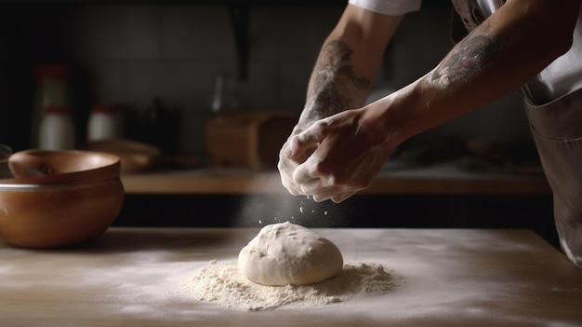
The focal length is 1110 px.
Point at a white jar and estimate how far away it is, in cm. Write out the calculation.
Position in the image: (56, 129)
Edge pixels: (56, 149), (57, 107)
Size in the image = sqrt((57 - 56)^2 + (149 - 107)^2) = 42 px
Physical size: about 11.7 cm
Distance = focal length * physical size / size in the image = 1110 * 11.7 / 42 = 309.2 cm
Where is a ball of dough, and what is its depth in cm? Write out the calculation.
Position in the image: (289, 256)
Edge pixels: (239, 256), (342, 257)
Size in the image = sqrt((342 - 239)^2 + (257 - 256)^2) = 103 px
Physical size: about 17.7 cm
Distance = focal length * physical size / size in the image = 1110 * 17.7 / 103 = 190.7 cm
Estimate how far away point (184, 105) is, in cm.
328.3
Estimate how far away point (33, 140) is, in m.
3.199
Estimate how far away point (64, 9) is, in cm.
327.5
